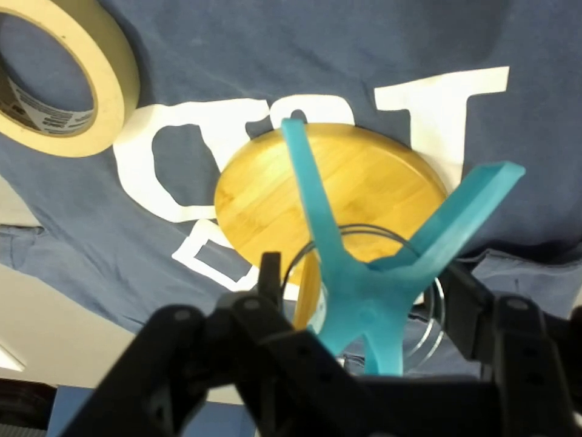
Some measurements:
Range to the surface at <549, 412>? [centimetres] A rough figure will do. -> Roughly 8 cm.
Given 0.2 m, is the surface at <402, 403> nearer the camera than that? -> yep
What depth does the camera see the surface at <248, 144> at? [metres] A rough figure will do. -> Around 0.28 m.
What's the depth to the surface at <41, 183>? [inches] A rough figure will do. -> Around 14 in.
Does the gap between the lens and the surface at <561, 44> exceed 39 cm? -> nope
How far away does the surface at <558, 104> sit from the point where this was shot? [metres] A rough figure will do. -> Close to 0.24 m.
